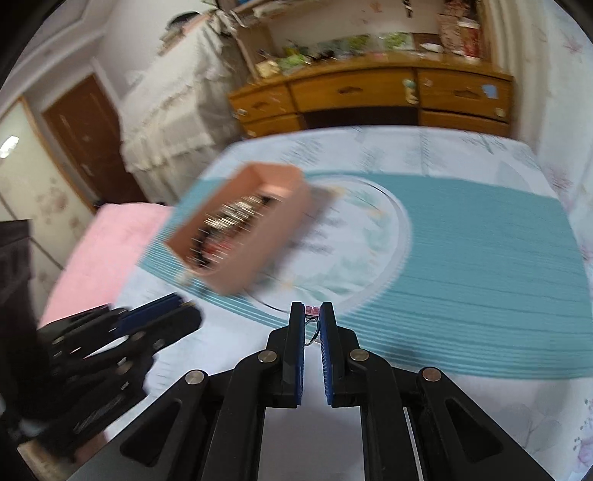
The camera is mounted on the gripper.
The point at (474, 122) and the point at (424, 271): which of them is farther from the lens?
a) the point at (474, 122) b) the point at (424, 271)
a)
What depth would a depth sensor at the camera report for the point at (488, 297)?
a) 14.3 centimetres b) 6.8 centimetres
a)
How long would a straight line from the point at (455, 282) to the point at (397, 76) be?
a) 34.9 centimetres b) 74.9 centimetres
b)
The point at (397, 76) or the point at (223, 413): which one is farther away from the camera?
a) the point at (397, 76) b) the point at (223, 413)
a)
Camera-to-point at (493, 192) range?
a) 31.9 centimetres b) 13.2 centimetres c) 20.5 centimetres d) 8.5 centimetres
c)
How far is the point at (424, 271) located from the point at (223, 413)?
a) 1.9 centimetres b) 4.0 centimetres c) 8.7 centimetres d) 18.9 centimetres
d)
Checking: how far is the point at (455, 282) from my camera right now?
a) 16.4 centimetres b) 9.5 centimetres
a)
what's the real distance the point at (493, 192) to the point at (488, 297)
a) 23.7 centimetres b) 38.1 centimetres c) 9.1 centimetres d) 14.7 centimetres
d)
